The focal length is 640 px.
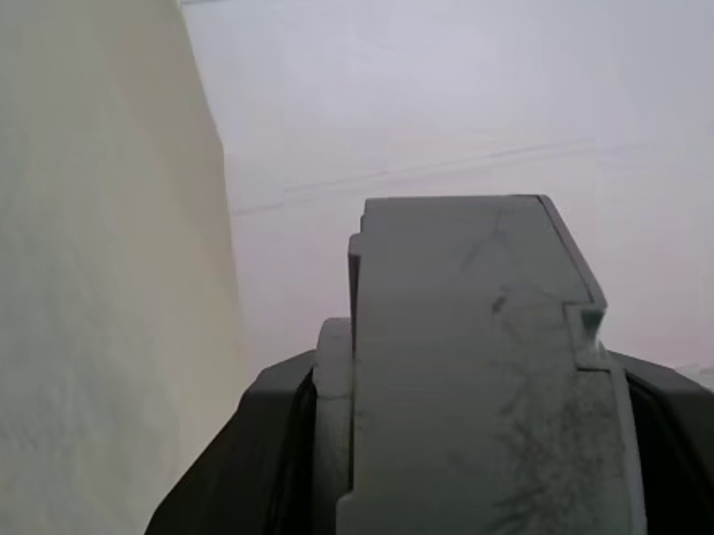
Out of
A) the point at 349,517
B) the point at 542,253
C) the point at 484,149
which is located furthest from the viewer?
the point at 484,149

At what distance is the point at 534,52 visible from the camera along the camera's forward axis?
0.88 m

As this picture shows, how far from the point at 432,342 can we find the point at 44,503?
0.17 metres

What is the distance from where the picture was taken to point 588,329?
7.7 cm

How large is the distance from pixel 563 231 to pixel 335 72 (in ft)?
3.07

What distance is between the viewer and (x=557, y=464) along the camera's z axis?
0.07m

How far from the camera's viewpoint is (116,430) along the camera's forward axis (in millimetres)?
275

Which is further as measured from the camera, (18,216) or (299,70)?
(299,70)

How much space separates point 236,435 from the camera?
0.07m

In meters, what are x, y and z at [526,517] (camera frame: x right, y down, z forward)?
(0.017, 0.025, 0.062)

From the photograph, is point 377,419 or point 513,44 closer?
point 377,419

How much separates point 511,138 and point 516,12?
0.690 feet

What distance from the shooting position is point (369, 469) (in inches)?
2.56

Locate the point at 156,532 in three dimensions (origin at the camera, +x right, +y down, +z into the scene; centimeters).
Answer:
(-2.0, 2.7, 6.3)

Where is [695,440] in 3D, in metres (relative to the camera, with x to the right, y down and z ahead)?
(0.037, 0.019, 0.066)

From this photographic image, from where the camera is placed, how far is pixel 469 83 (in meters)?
0.92

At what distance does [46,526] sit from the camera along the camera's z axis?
193 millimetres

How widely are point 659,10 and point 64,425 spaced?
904mm

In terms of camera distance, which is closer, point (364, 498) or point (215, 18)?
point (364, 498)

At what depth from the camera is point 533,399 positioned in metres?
0.07

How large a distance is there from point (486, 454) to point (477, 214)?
4.4cm

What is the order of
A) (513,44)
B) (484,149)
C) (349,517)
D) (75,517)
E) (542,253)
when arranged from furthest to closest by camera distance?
(484,149) → (513,44) → (75,517) → (542,253) → (349,517)
